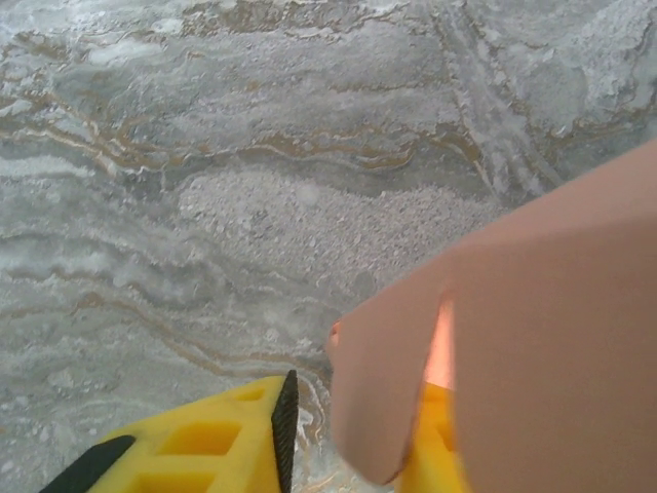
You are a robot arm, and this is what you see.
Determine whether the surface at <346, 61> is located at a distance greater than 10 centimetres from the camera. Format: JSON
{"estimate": true}
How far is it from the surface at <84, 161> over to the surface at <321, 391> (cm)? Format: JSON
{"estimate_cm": 16.3}
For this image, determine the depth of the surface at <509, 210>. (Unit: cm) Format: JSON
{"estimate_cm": 22.0}
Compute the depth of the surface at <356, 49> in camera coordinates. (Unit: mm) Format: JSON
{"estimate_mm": 245}
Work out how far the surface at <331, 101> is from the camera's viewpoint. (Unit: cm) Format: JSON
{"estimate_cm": 23.1}
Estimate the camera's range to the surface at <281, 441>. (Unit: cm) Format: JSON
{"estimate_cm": 7.6}
